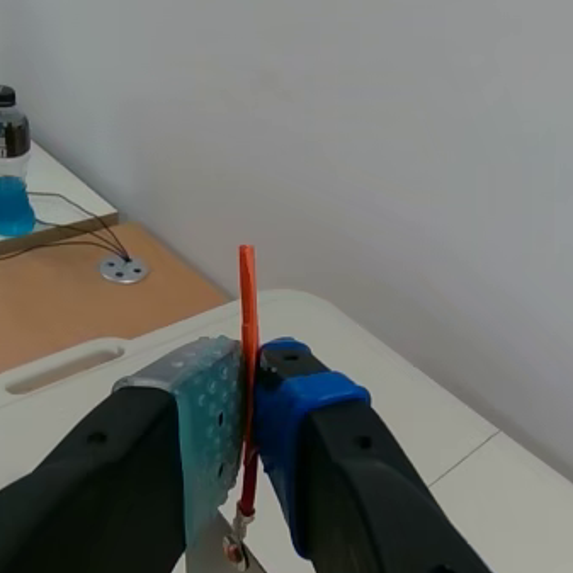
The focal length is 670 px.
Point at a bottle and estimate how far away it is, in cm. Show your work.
Position in the image: (4, 124)
Endpoints: (1, 85), (10, 234)
Size in the image = sqrt((10 - 1)**2 + (234 - 85)**2) = 149 px
Real size ~ 22.6 cm
Depth = focal length * real size / size in the image = 670 * 22.6 / 149 = 101.6 cm
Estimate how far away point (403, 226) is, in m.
0.770
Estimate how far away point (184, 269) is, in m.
1.078
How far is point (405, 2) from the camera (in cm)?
66.3
